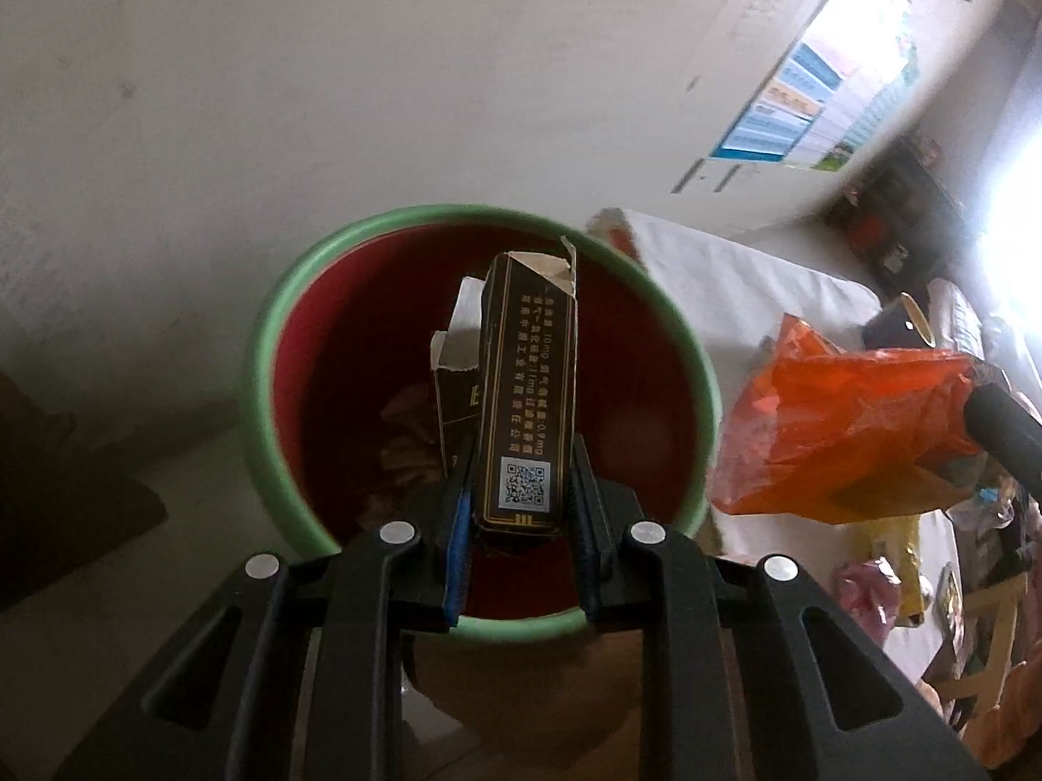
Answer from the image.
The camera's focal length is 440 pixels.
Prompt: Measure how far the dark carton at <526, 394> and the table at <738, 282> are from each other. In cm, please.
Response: 35.1 centimetres

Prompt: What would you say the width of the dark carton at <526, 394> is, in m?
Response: 0.022 metres

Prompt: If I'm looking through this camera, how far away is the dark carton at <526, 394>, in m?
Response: 0.104 metres

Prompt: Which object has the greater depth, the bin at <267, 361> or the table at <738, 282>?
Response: the table

